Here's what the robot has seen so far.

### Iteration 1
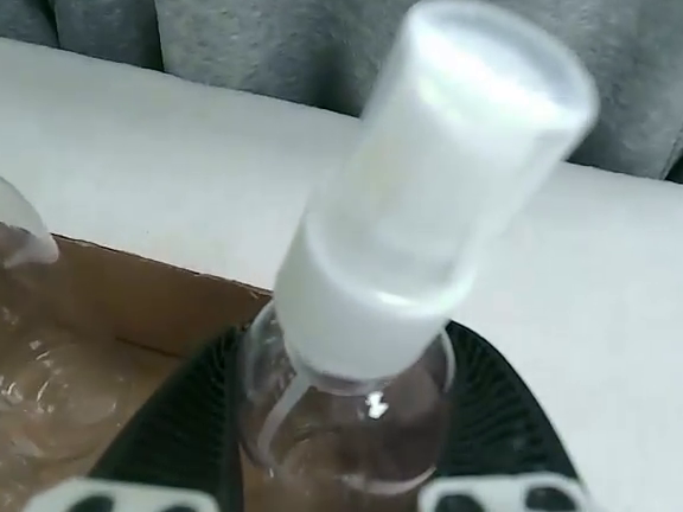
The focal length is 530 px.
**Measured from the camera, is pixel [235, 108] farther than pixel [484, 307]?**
Yep

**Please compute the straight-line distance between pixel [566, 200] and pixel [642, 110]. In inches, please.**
Approx. 1.9 in

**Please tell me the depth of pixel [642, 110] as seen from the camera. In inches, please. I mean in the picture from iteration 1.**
Approx. 9.1 in

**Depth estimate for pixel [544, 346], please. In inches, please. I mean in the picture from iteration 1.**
Approx. 7.7 in


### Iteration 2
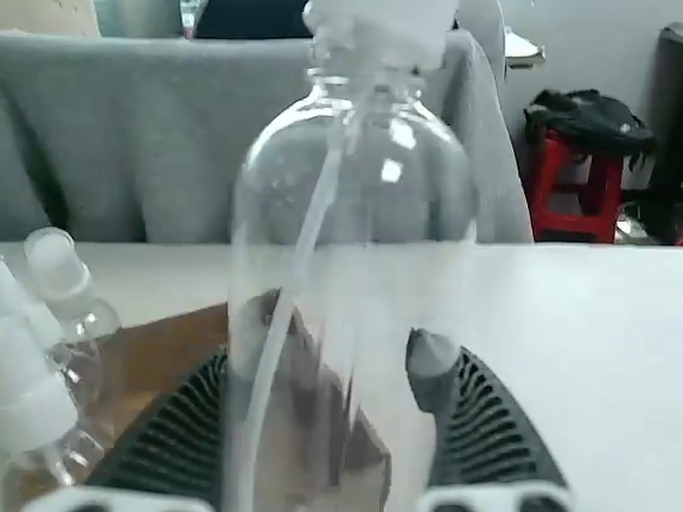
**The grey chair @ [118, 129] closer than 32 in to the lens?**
Yep


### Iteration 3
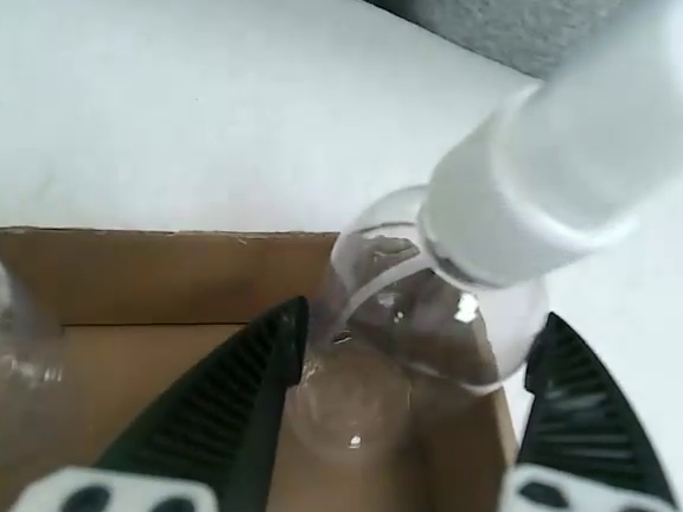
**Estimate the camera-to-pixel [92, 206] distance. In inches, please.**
Approx. 7.9 in

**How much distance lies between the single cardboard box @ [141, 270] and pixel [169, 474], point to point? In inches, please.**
Approx. 3.6 in

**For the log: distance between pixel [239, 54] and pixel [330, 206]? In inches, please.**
Approx. 3.8 in

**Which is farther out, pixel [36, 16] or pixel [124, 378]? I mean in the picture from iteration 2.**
Pixel [36, 16]


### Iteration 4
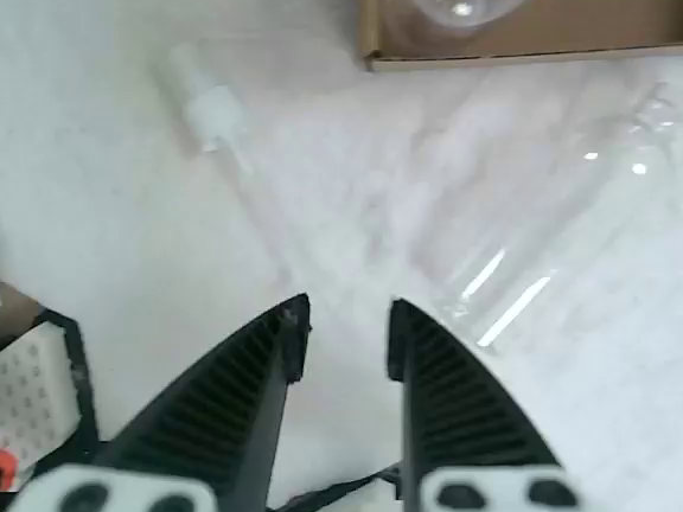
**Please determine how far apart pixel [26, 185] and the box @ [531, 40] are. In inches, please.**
Approx. 8.7 in

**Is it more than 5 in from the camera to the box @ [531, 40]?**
Yep

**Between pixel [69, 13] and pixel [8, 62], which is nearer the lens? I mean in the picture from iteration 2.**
Pixel [8, 62]

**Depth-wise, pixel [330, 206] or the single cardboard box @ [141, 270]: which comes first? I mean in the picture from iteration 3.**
The single cardboard box @ [141, 270]

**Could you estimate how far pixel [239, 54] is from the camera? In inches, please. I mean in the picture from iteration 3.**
Approx. 10.3 in

